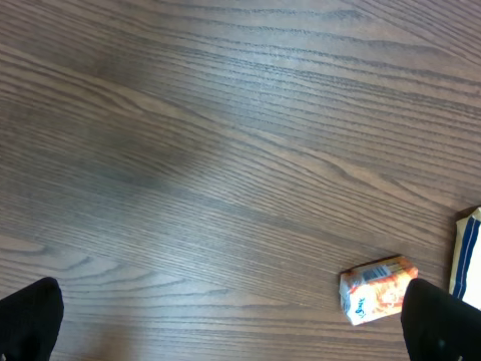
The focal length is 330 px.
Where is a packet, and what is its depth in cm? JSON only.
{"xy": [373, 285], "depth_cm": 32.3}
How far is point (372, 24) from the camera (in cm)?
27.2
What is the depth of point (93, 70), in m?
0.259
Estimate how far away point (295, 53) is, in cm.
27.2
